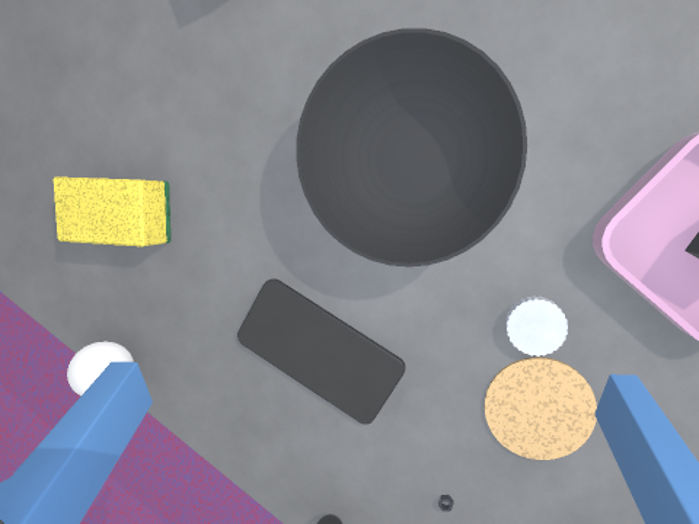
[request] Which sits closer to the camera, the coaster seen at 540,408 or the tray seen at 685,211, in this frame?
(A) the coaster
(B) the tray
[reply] (B)
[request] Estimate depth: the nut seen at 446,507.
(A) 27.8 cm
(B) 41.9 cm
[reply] (B)
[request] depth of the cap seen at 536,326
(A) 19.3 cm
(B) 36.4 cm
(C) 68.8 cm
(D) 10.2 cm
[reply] (B)
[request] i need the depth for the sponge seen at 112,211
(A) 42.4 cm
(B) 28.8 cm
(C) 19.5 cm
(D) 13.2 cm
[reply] (A)
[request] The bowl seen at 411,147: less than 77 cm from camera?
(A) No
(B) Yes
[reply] (B)
